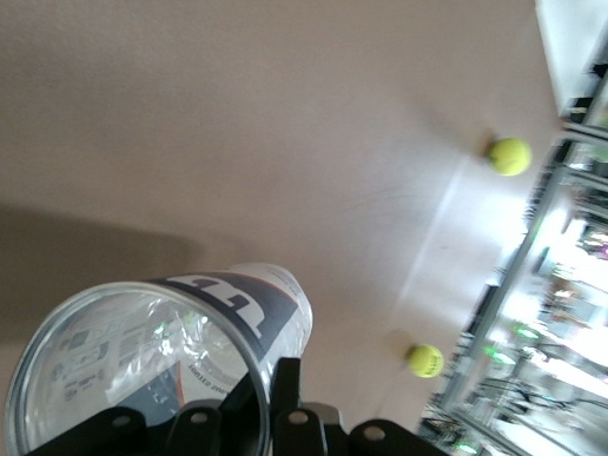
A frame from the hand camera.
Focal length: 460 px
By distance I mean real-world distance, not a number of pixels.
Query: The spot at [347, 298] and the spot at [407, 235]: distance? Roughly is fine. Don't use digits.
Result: fifteen centimetres
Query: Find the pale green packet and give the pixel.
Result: not in frame
